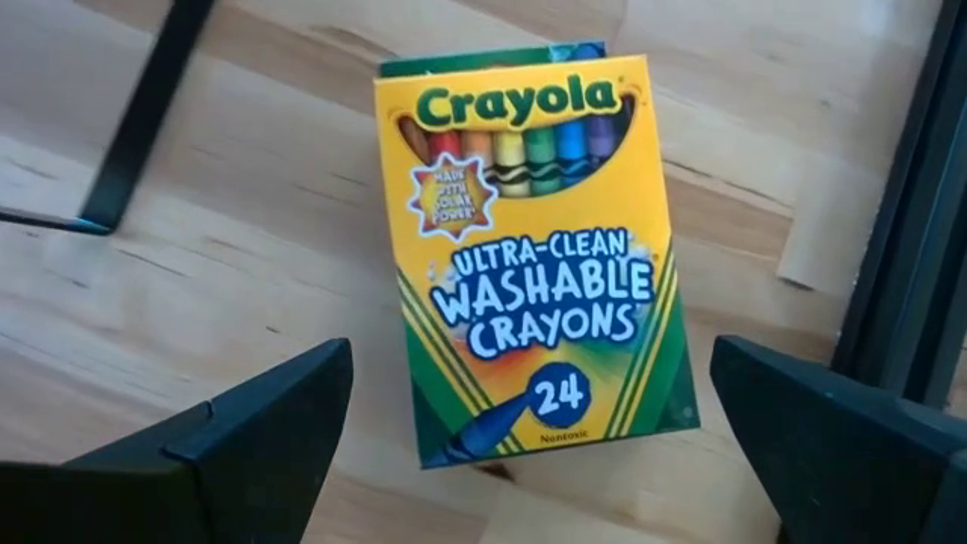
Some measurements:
The black frame rail at pixel x=907, y=197 lies to the gripper's right.
Moving straight along its axis, the tool tip reaches the level of the black frame rail at pixel x=907, y=197 after 61 millimeters.
Seen from the wrist camera, the yellow-and-green crayon box at pixel x=528, y=259 sits off the gripper axis vertically, at 16 millimeters up.
Judging by the wrist camera, the tool tip reaches alignment with the black frame rail at pixel x=907, y=197 by moving up.
